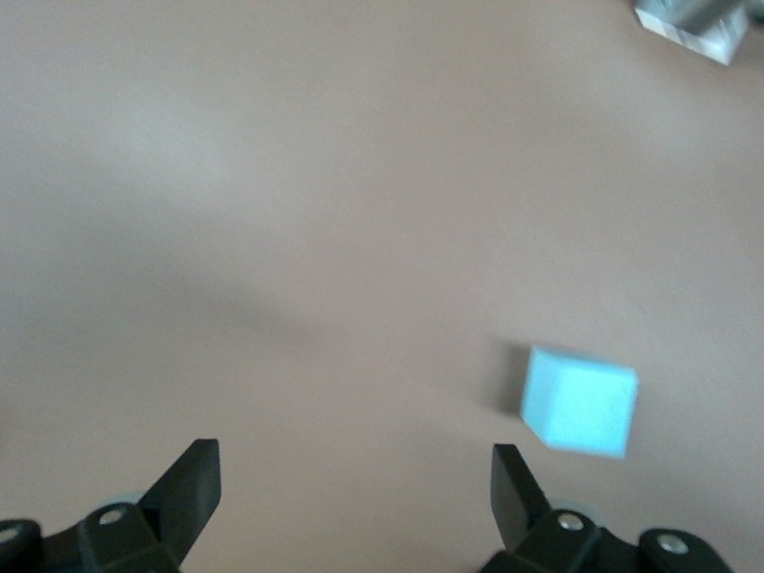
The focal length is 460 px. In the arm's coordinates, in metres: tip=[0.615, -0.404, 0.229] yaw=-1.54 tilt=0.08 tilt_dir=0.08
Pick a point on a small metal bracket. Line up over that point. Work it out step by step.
Small metal bracket: at (692, 24)
Going straight down, the gripper lands at: (375, 362)
Offset right in the image ≈ 0.259 m
Offset up in the image ≈ 0.268 m
Image right, in the arm's axes = (cos(yaw), sin(yaw)) = (cos(-1.54), sin(-1.54)) = (0.031, -1.000)
Image up, in the arm's axes = (-sin(yaw), cos(yaw)) = (1.000, 0.031)
Move = offset right * image right + offset up * image up = 0.259 * (0.031, -1.000) + 0.268 * (1.000, 0.031) = (0.276, -0.251) m
New position = tip + move = (0.615, -0.404) + (0.276, -0.251) = (0.891, -0.655) m
Length of the move = sqrt(0.276^2 + (-0.251)^2) = 0.373 m
Lined up to begin with (within 0.02 m)? 0.373 >= 0.02, so no
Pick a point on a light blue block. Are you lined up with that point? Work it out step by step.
Light blue block: at (581, 402)
Going straight down, the gripper lands at: (375, 362)
Offset right in the image ≈ 0.152 m
Offset up in the image ≈ -0.024 m
Image right, in the arm's axes = (cos(yaw), sin(yaw)) = (cos(-1.54), sin(-1.54)) = (0.031, -1.000)
Image up, in the arm's axes = (-sin(yaw), cos(yaw)) = (1.000, 0.031)
Move = offset right * image right + offset up * image up = 0.152 * (0.031, -1.000) + (-0.024) * (1.000, 0.031) = (-0.019, -0.153) m
New position = tip + move = (0.615, -0.404) + (-0.019, -0.153) = (0.596, -0.557) m
Length of the move = sqrt((-0.019)^2 + (-0.153)^2) = 0.154 m
Lined up (within 0.02 m)? 0.154 >= 0.02, so no
